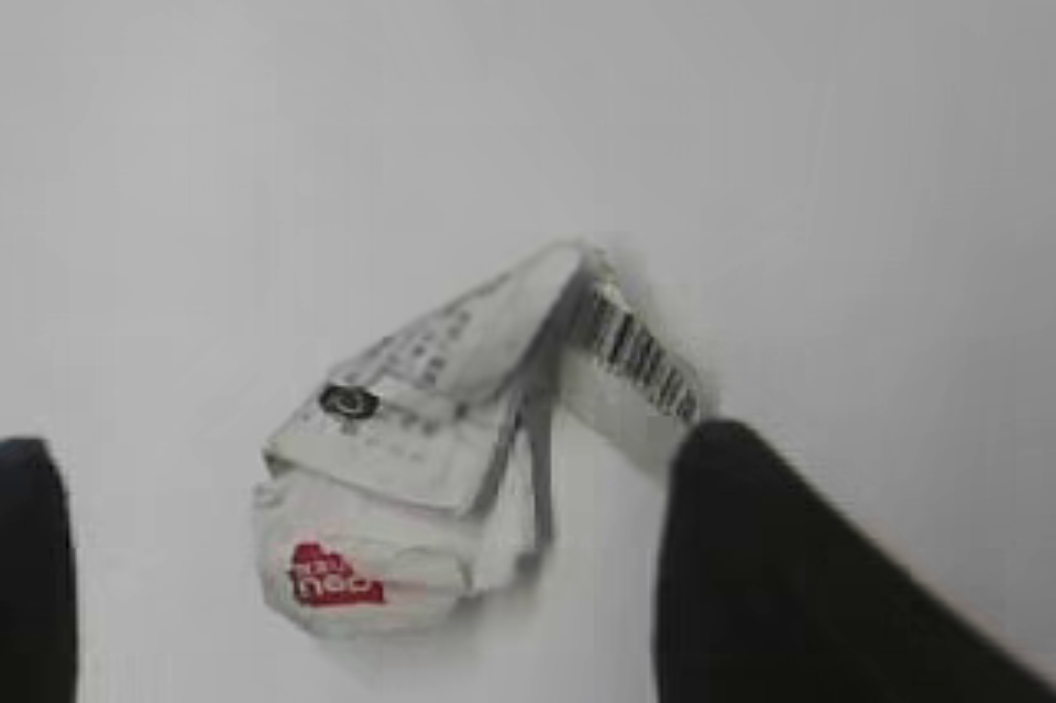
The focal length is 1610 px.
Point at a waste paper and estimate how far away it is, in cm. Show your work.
Position in the image: (450, 430)
Endpoints: (263, 585), (653, 325)
Apparent size = √((653 - 263)² + (585 - 325)²) = 469 px
Physical size ≈ 7.7 cm
Depth = focal length × physical size / apparent size = 1610 × 7.7 / 469 = 26.4 cm
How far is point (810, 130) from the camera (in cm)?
28.6
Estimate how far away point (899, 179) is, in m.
0.282
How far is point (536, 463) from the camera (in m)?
0.278
